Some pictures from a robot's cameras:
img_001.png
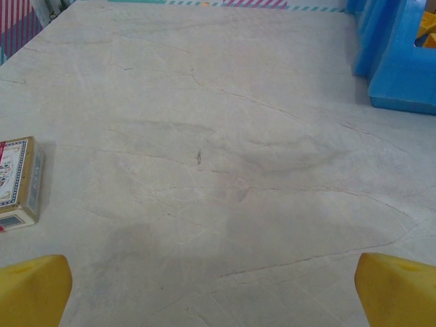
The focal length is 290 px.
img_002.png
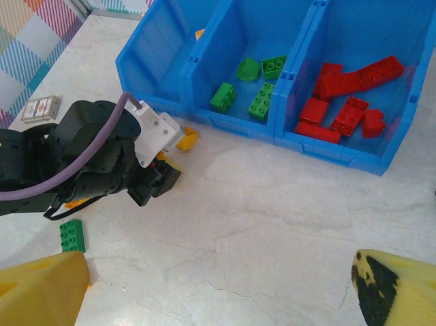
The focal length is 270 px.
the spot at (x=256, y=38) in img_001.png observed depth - 0.311 m.
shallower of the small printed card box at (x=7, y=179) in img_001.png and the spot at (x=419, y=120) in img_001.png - The small printed card box at (x=7, y=179) in img_001.png.
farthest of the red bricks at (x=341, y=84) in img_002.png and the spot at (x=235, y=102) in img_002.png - The spot at (x=235, y=102) in img_002.png.
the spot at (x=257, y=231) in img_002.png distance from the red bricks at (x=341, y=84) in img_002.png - 0.264 m.
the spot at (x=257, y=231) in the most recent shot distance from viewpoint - 0.406 m.
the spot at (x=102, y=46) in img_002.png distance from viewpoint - 0.688 m.
